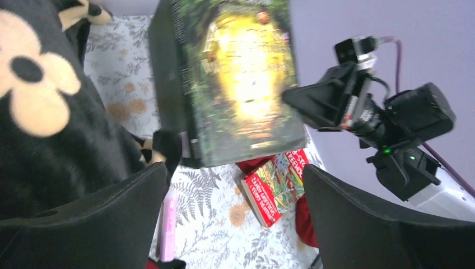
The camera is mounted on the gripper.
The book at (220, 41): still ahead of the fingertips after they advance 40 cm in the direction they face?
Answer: no
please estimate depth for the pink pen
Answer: around 41.4 cm
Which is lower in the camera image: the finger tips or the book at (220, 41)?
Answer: the finger tips
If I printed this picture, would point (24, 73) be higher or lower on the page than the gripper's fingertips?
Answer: higher
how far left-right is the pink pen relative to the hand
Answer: left: 11.9 cm
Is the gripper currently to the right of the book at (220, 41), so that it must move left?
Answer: yes
